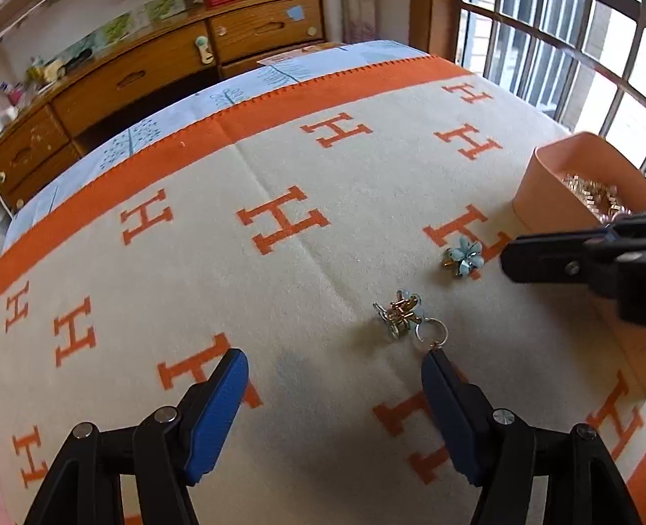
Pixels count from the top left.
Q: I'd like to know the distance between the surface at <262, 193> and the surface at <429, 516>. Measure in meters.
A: 0.216 m or so.
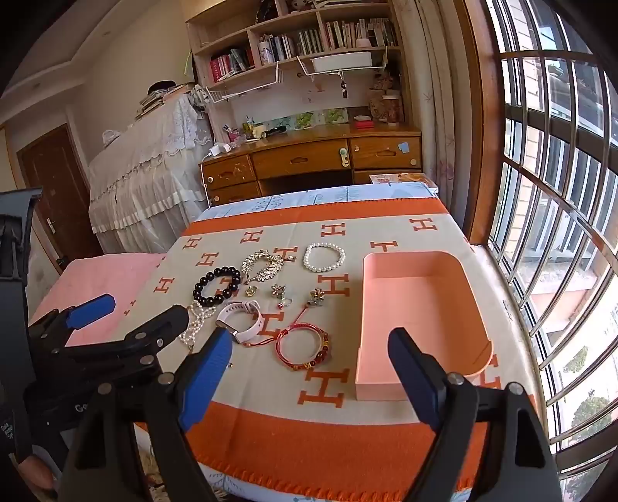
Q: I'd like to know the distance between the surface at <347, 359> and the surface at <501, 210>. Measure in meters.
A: 0.914 m or so.
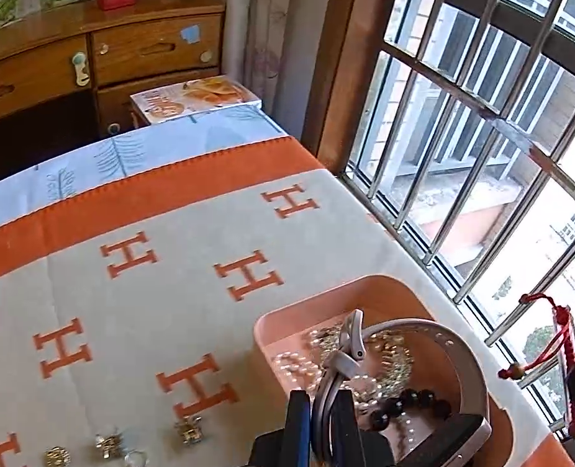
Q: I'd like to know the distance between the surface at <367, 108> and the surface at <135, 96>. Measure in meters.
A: 0.554 m or so.
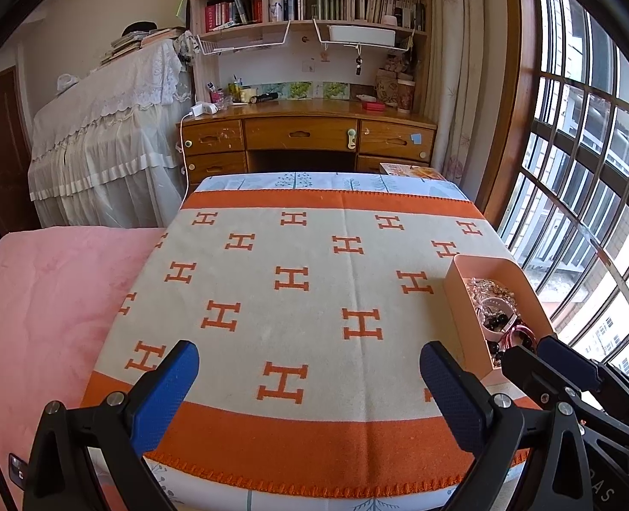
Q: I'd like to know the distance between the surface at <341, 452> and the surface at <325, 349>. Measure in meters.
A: 0.117 m or so.
